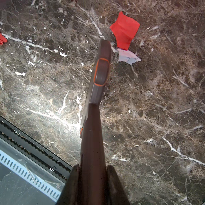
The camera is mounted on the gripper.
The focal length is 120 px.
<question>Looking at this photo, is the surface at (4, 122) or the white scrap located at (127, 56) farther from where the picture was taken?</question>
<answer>The surface at (4, 122)</answer>
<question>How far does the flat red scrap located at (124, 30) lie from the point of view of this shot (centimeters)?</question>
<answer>29.4 centimeters</answer>
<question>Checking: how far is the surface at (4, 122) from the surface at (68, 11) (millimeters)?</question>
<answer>357 millimeters</answer>
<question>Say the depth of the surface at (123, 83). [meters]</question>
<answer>0.319 meters</answer>
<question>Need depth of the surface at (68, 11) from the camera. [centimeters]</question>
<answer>29.8 centimeters</answer>
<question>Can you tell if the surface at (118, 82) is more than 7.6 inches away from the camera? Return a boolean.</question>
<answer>True</answer>
